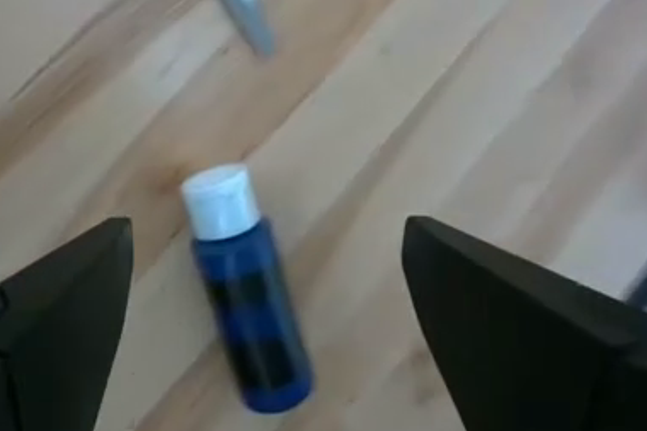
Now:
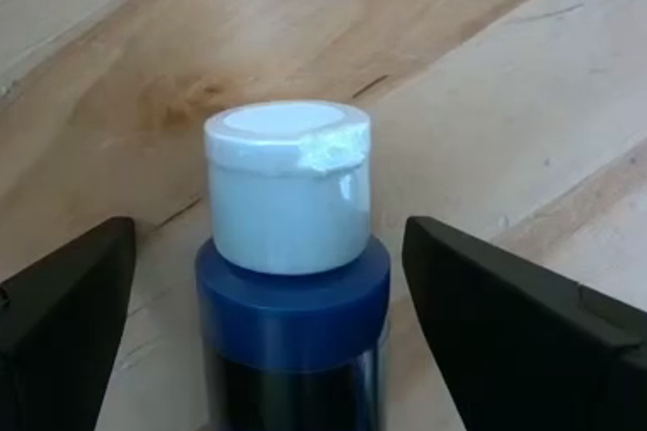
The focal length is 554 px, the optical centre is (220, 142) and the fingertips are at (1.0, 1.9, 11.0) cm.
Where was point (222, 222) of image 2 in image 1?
[198, 225]
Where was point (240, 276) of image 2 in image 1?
[209, 246]
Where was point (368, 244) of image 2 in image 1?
[260, 217]
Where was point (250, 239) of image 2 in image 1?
[212, 227]
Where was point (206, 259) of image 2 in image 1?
[193, 245]
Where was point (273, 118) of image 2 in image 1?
[208, 176]
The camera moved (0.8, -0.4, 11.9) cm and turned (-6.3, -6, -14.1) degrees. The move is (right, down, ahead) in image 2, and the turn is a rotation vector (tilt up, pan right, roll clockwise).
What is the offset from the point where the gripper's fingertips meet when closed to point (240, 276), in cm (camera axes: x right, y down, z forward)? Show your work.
Match in image 1: (209, 246)
Lens distortion: small
Without the rotation = (209, 246) rotated by (6.3, 6, 14.1) degrees = (249, 186)
Disparity in y = 186 - 276 = -90 px
Pixels from centre = 186 - 142 = 44 px
Depth = (focal length * move down - pixels from centre * move ahead) / disparity = (554 * (-0.4) - 44 * 11.9) / (-90) = (-221.6 - 523.6) / (-90) = -745.2 / (-90) = 8.3 cm
Right of the camera = (x - centre x) * depth / focal length = (240 - 220) * 8.3 / 554 = 0.3 cm
Down from the camera = (y - centre y) * depth / focal length = (276 - 142) * 8.3 / 554 = 2.0 cm
From the fingertips = (right, down, depth) - fingertips = (0.3, 2.0, 8.3) - (1.0, 1.9, 11.0) = (-0.7, 0.1, -2.7) cm
Between the fingers? maybe
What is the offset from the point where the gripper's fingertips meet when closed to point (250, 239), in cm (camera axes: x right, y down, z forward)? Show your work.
Match in image 1: (212, 227)
Lens distortion: small
Without the rotation = (212, 227) rotated by (6.3, 6, 14.1) degrees = (256, 169)
Disparity in y = 169 - 239 = -70 px
Pixels from centre = 169 - 142 = 27 px
Depth = (focal length * move down - pixels from centre * move ahead) / disparity = (554 * (-0.4) - 27 * 11.9) / (-70) = (-221.6 - 321.3) / (-70) = -542.9 / (-70) = 7.8 cm
Right of the camera = (x - centre x) * depth / focal length = (250 - 220) * 7.8 / 554 = 0.4 cm
Down from the camera = (y - centre y) * depth / focal length = (239 - 142) * 7.8 / 554 = 1.4 cm
From the fingertips = (right, down, depth) - fingertips = (0.4, 1.4, 7.8) - (1.0, 1.9, 11.0) = (-0.6, -0.5, -3.2) cm
Between the fingers? maybe
